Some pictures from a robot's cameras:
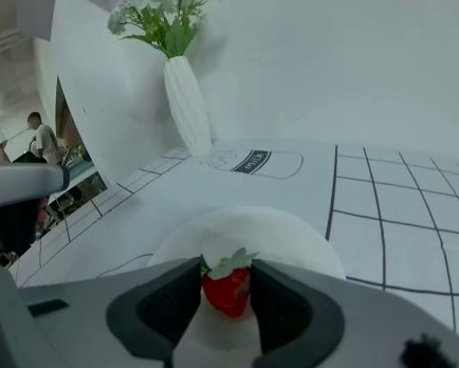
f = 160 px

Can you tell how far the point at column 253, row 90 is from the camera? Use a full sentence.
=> Measured from the camera, the point at column 253, row 90 is 12.0 inches away.
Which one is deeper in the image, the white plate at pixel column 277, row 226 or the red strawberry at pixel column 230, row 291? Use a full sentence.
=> Of the red strawberry at pixel column 230, row 291 and the white plate at pixel column 277, row 226, the camera is farther from the white plate.
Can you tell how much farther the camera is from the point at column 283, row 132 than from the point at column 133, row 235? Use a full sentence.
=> The extra depth of the point at column 283, row 132 over the point at column 133, row 235 is 5.8 inches.
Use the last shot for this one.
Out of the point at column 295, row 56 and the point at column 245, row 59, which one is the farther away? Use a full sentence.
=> Between the point at column 295, row 56 and the point at column 245, row 59, the more distant from the lens is the point at column 245, row 59.
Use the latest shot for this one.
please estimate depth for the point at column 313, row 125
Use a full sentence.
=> The picture puts the point at column 313, row 125 at a depth of 11.1 inches.
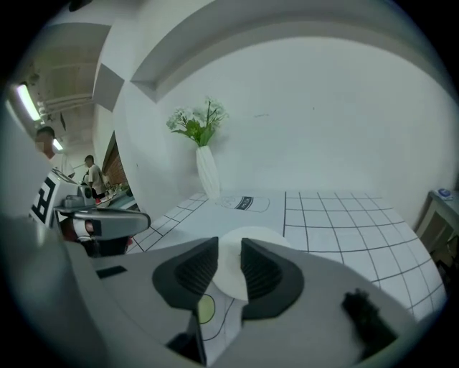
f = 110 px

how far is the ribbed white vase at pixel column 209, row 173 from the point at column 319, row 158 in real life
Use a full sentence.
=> From the point at column 319, row 158 to the ribbed white vase at pixel column 209, row 173 it is 15.5 inches.
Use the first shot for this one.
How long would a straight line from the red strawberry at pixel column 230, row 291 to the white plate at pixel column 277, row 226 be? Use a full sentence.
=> The distance from the red strawberry at pixel column 230, row 291 to the white plate at pixel column 277, row 226 is 2.8 inches.
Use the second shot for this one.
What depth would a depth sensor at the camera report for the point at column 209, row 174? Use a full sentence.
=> Looking through the camera, the point at column 209, row 174 is about 15.6 inches away.
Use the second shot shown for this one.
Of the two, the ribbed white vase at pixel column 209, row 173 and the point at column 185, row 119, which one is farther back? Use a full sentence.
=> For the ribbed white vase at pixel column 209, row 173 versus the point at column 185, row 119, the deeper object is the ribbed white vase at pixel column 209, row 173.
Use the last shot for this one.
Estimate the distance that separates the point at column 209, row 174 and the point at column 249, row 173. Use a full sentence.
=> Taking depth into account, the point at column 209, row 174 and the point at column 249, row 173 are 6.4 inches apart.
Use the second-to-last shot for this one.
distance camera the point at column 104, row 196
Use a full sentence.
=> The camera is separated from the point at column 104, row 196 by 11.1 inches.
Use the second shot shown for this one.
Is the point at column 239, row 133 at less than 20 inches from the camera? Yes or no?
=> Yes.
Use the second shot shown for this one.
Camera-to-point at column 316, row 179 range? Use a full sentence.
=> The scene depth at the point at column 316, row 179 is 12.9 inches.
